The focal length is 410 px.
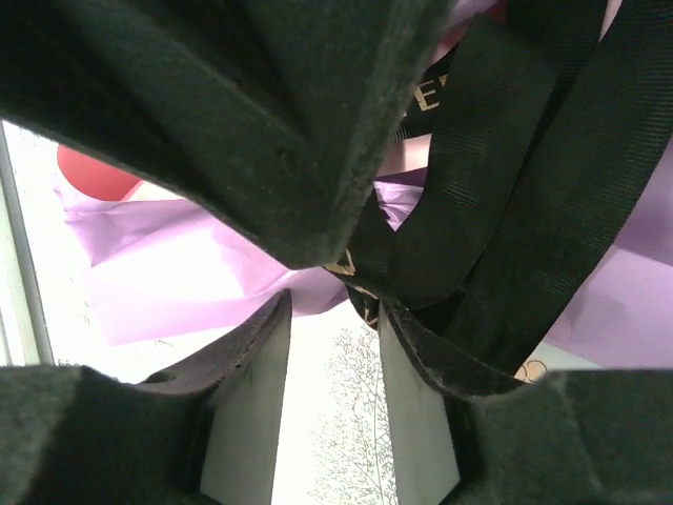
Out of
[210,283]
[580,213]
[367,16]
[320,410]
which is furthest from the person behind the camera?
[320,410]

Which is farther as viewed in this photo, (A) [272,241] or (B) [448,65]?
(B) [448,65]

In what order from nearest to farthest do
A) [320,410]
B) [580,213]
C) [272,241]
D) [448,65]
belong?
[272,241]
[580,213]
[448,65]
[320,410]

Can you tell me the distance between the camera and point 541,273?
0.112 m

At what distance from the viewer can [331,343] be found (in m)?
0.187

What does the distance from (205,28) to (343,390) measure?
16.9 centimetres

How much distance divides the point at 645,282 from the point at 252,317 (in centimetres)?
10.9

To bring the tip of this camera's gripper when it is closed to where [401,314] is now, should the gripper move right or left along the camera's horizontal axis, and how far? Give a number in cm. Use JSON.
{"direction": "right", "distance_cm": 2.0}

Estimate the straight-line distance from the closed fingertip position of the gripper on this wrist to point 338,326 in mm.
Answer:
39

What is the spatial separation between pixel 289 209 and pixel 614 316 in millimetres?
103

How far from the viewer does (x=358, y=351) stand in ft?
0.599

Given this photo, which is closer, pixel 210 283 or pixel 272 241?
pixel 272 241

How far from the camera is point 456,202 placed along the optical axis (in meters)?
0.116

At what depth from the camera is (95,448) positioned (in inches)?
1.43

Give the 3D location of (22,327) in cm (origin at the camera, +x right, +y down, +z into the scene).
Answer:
(-20.2, 4.9, 26.1)

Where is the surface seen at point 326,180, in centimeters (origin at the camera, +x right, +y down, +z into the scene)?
(-0.2, -1.0, 5.9)

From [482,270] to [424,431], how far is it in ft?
0.212

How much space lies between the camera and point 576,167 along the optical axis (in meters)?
0.102

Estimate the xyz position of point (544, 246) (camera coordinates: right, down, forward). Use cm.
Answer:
(5.5, -0.1, 11.0)

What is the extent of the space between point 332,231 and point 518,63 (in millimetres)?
76

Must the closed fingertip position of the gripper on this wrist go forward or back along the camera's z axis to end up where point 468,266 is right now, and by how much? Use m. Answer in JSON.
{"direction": "back", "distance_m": 0.032}

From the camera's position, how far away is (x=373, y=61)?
4.2cm

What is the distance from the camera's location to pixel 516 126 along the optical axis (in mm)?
109

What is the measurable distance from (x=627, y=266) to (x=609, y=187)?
29 mm

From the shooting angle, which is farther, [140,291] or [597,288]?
[140,291]

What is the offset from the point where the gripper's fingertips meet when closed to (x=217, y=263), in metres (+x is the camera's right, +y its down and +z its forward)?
(-0.043, -0.014, 0.002)

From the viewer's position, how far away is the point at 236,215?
0.226ft
